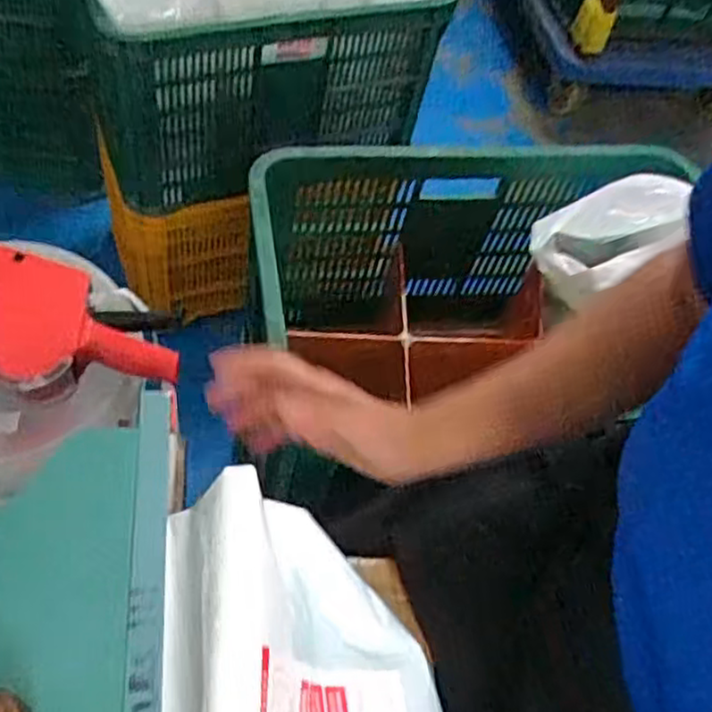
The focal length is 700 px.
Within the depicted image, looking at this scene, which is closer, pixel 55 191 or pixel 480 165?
pixel 480 165

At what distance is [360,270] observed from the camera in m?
0.943

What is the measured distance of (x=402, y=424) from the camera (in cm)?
45.6

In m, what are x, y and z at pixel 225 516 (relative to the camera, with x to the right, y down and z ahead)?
(-0.065, 0.080, 0.336)

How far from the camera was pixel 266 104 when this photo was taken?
104.7 centimetres

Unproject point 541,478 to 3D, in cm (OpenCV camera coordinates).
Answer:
(13.1, 8.9, 52.2)

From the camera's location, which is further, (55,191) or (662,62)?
(662,62)

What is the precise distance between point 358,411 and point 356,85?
0.761m

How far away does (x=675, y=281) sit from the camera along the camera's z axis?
0.447 m

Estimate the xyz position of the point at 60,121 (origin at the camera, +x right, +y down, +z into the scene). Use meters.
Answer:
(-0.600, -0.475, 1.363)

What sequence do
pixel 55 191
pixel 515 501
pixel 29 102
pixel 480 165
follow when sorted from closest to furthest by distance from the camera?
pixel 515 501 < pixel 480 165 < pixel 29 102 < pixel 55 191

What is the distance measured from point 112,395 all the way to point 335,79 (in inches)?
25.55

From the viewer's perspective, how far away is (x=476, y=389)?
0.466 m

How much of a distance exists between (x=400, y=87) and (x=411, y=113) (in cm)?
4.8

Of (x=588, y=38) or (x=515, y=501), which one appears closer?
(x=515, y=501)

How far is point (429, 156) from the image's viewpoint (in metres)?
0.820

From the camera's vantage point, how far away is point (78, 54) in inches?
49.12

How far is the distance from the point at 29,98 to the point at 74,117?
9.1 cm

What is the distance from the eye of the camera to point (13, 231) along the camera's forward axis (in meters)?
1.524

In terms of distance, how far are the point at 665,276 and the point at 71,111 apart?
4.122ft

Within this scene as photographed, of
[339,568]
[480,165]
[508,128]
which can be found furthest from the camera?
[508,128]

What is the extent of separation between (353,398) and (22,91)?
3.860 feet

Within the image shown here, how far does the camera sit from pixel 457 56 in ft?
6.973
